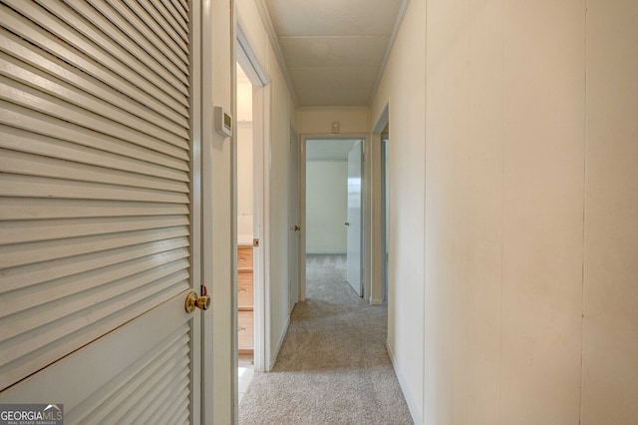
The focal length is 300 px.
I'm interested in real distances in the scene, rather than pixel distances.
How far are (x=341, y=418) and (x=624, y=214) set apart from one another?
5.69ft

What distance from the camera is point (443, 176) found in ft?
4.05

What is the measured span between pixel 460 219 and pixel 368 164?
269cm

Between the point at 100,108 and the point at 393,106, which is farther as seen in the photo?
the point at 393,106

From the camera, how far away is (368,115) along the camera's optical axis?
370 cm

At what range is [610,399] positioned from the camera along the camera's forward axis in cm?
51

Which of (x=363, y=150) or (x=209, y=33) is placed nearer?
(x=209, y=33)

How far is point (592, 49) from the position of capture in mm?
545

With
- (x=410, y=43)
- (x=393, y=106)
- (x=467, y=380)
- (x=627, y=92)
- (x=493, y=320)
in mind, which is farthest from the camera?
(x=393, y=106)

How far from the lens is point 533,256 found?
70cm

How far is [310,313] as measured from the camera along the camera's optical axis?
3.34 meters

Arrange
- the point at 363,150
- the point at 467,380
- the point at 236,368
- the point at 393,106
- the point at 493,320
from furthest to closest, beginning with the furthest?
the point at 363,150 > the point at 393,106 > the point at 236,368 > the point at 467,380 > the point at 493,320

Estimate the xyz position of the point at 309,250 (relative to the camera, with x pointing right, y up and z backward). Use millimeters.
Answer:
(-241, -976, -7531)

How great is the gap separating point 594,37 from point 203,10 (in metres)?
1.00

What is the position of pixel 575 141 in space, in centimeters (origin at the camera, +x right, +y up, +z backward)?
(50, 14, -58)

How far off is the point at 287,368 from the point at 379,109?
2494 mm

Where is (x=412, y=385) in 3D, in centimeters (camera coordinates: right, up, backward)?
(54, -100, -171)

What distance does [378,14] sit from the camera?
76.2 inches

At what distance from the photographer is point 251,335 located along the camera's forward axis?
241 centimetres

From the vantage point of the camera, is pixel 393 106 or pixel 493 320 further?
pixel 393 106

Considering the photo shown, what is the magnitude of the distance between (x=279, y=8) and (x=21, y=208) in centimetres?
199

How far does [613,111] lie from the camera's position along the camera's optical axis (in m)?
0.51

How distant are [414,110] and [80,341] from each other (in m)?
1.71
